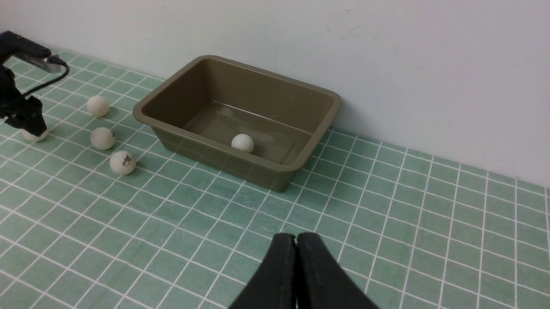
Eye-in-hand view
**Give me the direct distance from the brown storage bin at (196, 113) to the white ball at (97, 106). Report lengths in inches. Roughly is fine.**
~7 in

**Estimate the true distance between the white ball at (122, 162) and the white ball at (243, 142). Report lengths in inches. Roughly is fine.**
~8 in

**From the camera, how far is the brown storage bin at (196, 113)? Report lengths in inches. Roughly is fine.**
~31 in

